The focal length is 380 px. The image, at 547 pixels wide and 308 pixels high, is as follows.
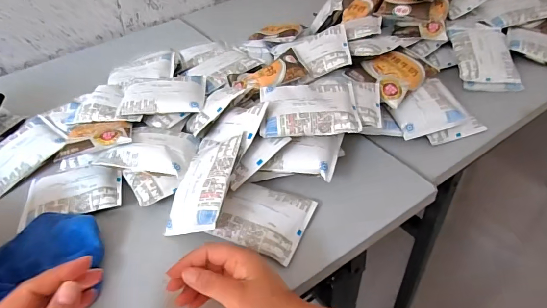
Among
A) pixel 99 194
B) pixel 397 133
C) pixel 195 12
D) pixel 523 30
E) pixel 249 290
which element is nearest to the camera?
pixel 249 290

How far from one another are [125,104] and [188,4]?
0.579 metres

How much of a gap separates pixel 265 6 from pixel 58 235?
2.885 feet

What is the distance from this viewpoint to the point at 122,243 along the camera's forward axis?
472mm

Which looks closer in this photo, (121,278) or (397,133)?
(121,278)

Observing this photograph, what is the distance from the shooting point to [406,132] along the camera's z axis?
0.558 meters

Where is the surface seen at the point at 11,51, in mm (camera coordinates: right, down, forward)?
(-597, -233, 860)

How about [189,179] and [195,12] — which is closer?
[189,179]

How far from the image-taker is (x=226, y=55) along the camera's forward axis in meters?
0.717

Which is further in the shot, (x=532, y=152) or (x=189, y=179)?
(x=532, y=152)

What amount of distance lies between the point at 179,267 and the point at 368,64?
424 millimetres

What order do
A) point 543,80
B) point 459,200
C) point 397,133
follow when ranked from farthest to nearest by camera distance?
point 459,200 → point 543,80 → point 397,133

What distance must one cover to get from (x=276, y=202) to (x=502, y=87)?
0.465 meters

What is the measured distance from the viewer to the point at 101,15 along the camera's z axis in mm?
931

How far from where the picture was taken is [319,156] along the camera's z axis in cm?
50.9

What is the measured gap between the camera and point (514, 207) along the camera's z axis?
171.9 centimetres

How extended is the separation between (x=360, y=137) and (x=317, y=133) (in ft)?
0.383

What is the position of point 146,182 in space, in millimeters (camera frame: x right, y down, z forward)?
(-174, 39, 518)

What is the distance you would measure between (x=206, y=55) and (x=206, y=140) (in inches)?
10.53

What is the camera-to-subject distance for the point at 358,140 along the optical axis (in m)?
0.578

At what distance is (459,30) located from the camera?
28.14 inches

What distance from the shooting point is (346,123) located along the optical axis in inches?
19.32

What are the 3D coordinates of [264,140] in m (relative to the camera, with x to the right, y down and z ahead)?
(-0.012, -0.018, 0.496)
